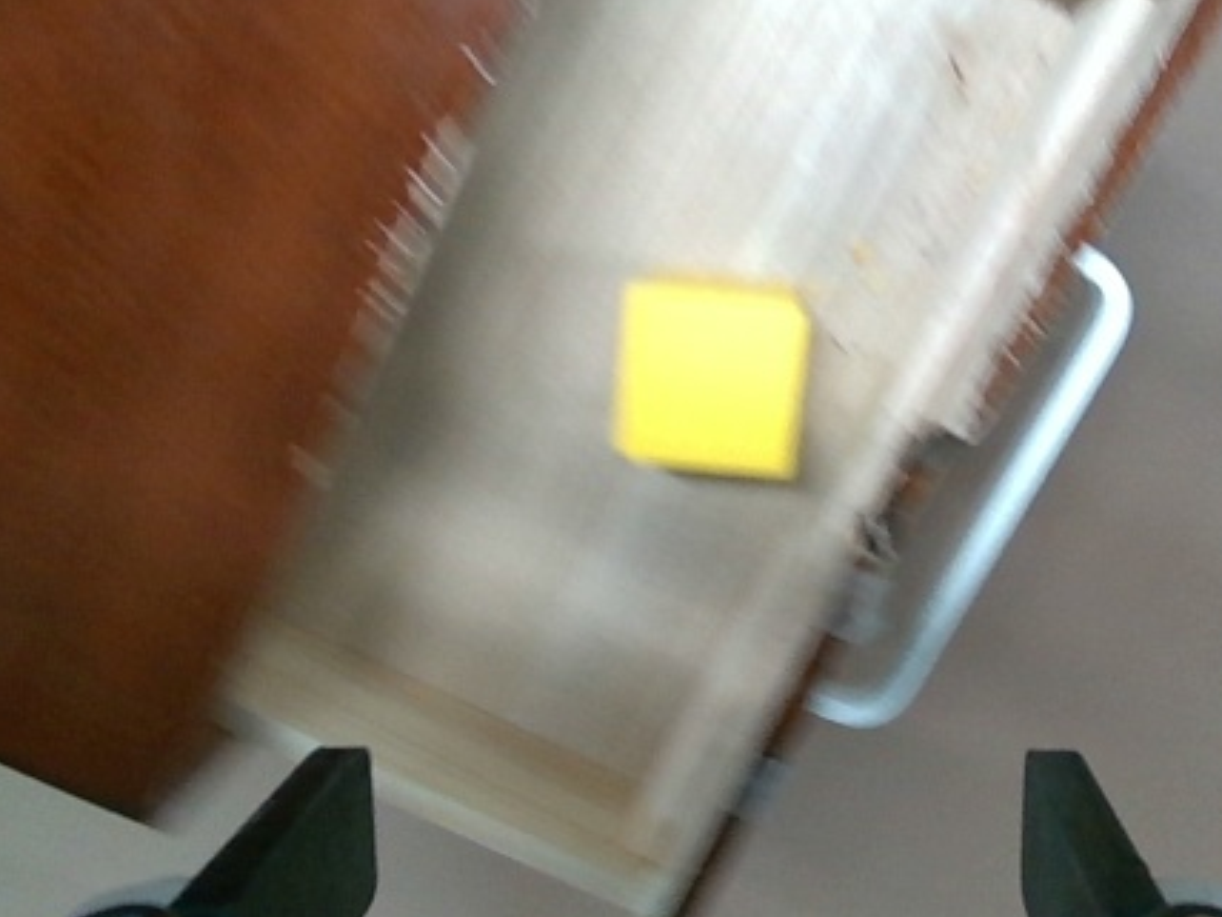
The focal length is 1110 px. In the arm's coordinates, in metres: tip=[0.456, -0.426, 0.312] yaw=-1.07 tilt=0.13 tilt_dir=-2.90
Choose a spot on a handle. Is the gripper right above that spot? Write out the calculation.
Handle: pixel (855, 704)
Spot straight below the gripper: (752, 473)
Gap right in the image ≈ 0.029 m
Gap up in the image ≈ -0.084 m
Image right, in the arm's axes = (cos(yaw), sin(yaw)) = (cos(-1.07), sin(-1.07)) = (0.480, -0.877)
Image up, in the arm's axes = (-sin(yaw), cos(yaw)) = (0.877, 0.480)
Move = gap right × image right + gap up × image up = 0.029 × (0.480, -0.877) + (-0.084) × (0.877, 0.480) = (-0.060, -0.066) m
New position = tip + move = (0.456, -0.426) + (-0.060, -0.066) = (0.396, -0.492) m
Distance to move = √((-0.060)² + (-0.066)²) = 0.089 m
Lined up (within 0.02 m)? 0.089 ≥ 0.02, so no
